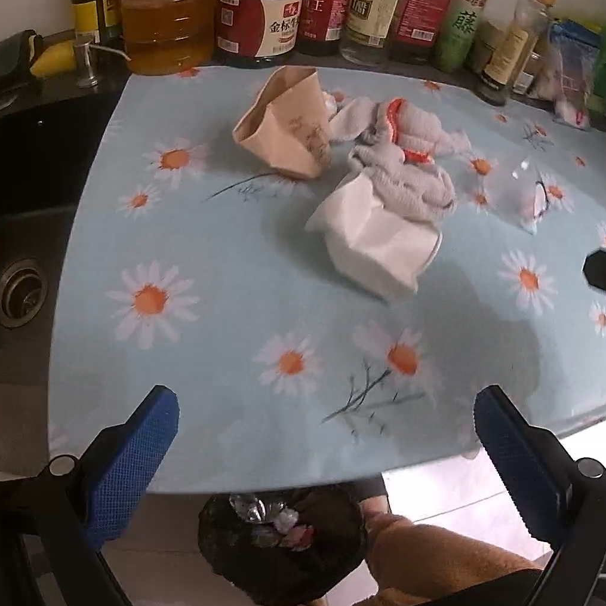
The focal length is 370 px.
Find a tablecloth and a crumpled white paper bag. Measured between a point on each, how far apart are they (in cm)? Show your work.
Tablecloth: pixel (268, 319), depth ≈ 23.7 cm
Crumpled white paper bag: pixel (375, 242), depth ≈ 22.8 cm
Difference across the image ≈ 8.4 cm
Depth difference = 23.7 - 22.8 = 0.9 cm
Total distance = sqrt(difference across the image^2 + depth difference^2) = sqrt(8.4^2 + 0.9^2) = 8.4 cm
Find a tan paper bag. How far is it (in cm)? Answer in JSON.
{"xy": [289, 128], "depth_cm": 26.0}
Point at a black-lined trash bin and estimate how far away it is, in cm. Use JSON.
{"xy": [283, 549], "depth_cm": 53.3}
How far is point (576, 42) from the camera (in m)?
0.390
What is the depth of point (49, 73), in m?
0.319
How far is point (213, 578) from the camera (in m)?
0.753
